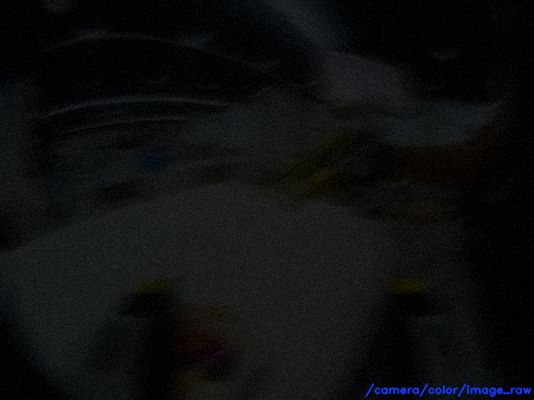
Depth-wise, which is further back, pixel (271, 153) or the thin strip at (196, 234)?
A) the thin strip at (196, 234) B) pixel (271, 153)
B
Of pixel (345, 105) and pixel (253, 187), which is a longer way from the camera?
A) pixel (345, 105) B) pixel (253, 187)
B
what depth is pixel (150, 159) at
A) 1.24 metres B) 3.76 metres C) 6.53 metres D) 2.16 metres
D
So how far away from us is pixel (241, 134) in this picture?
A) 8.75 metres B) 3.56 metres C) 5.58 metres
C
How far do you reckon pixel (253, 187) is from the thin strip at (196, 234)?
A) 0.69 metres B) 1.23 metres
A
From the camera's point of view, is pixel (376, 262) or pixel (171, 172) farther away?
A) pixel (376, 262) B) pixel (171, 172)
B
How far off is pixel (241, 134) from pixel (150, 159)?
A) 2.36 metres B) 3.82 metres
B
